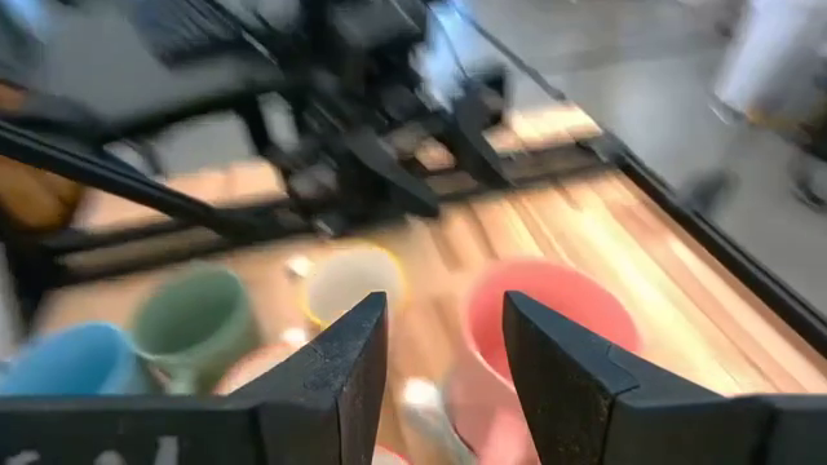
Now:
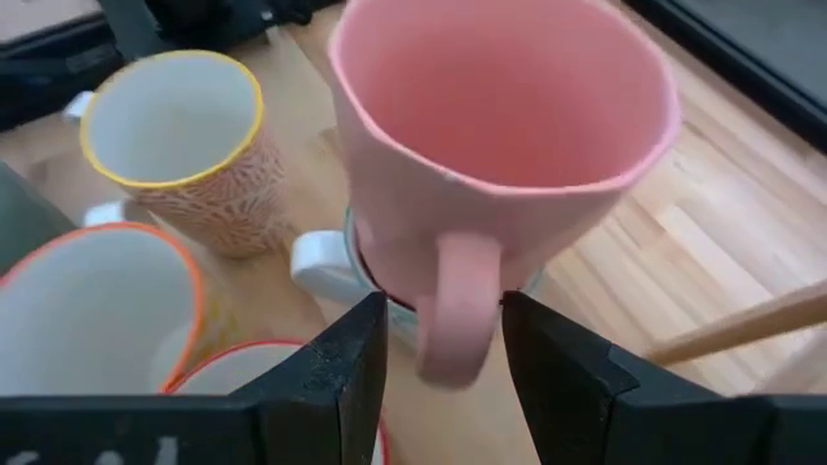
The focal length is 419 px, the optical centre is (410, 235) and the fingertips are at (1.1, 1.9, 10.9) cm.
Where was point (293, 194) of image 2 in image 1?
[403, 343]
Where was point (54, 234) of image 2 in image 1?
[256, 346]
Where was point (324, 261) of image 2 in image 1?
[421, 402]
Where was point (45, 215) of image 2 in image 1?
[256, 329]
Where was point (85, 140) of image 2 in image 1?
[301, 291]
